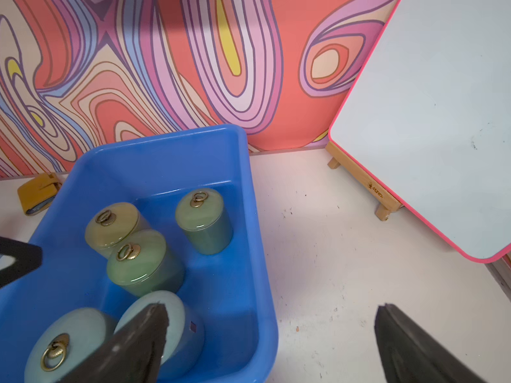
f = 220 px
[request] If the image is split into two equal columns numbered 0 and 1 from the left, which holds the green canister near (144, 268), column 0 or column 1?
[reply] column 0
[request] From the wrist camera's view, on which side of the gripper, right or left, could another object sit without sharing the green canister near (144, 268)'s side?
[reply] right
